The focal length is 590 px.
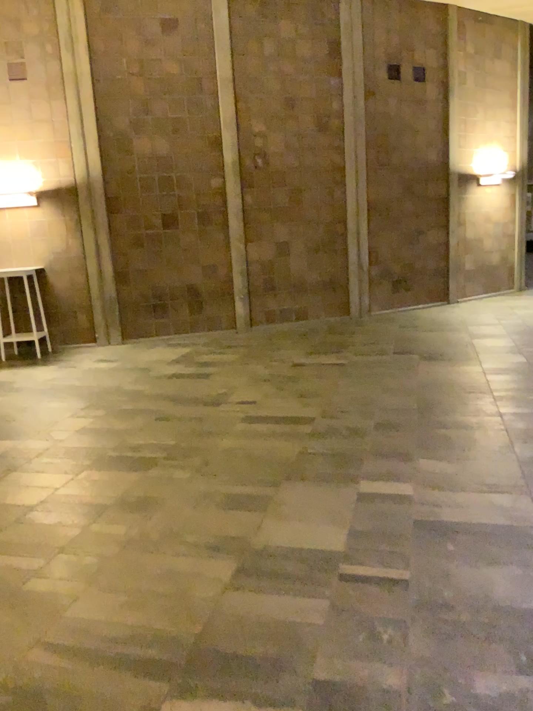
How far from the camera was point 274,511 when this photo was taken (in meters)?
3.16

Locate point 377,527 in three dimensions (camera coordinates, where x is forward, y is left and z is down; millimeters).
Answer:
(2916, -554, 888)

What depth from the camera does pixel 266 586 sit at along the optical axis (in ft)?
8.18

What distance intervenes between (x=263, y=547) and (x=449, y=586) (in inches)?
33.6

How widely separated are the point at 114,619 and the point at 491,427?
9.59ft

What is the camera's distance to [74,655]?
2.14m

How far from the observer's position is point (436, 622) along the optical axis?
2205 millimetres

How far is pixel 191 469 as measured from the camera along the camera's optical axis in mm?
3826

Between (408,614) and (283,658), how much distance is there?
0.52 metres

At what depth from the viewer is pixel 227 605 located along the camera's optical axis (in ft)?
7.81

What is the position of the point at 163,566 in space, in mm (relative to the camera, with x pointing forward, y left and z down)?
(2684, 461, 994)

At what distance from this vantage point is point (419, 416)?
4.53m

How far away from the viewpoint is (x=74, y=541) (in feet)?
9.71

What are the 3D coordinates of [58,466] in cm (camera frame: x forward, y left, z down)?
(400, 140, 81)

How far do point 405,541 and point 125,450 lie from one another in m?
2.24

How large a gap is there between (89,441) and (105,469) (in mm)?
643

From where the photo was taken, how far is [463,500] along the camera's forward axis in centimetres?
315
